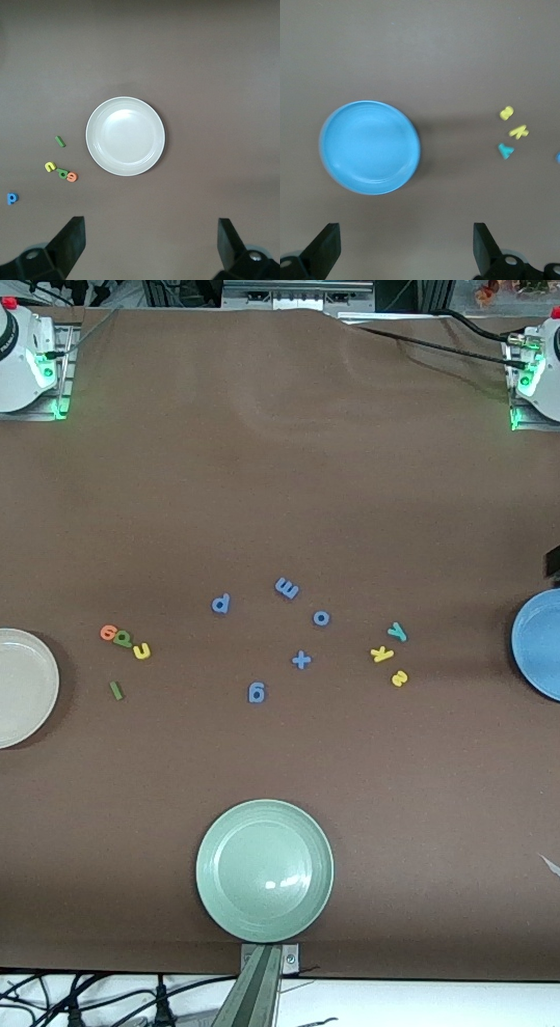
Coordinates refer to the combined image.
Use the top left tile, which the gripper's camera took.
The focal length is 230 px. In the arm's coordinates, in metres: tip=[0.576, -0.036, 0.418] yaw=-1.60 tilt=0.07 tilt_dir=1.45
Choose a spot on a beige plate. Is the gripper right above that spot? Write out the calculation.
Beige plate: pixel (126, 135)
Spot straight below the gripper: (174, 146)
Gap right in the picture ≈ -0.124 m
Gap up in the picture ≈ 0.028 m
Picture right, in the arm's axes = (cos(yaw), sin(yaw)) = (cos(-1.60), sin(-1.60)) = (-0.029, -1.000)
Picture up, in the arm's axes = (-sin(yaw), cos(yaw)) = (1.000, -0.029)
Move = gap right × picture right + gap up × picture up = -0.124 × (-0.029, -1.000) + 0.028 × (1.000, -0.029) = (0.032, 0.123) m
Goal = tip + move = (0.576, -0.036) + (0.032, 0.123) = (0.608, 0.087) m
Length of the move = √(0.032² + 0.123²) = 0.127 m
Lined up (within 0.02 m)? 0.127 ≥ 0.02, so no
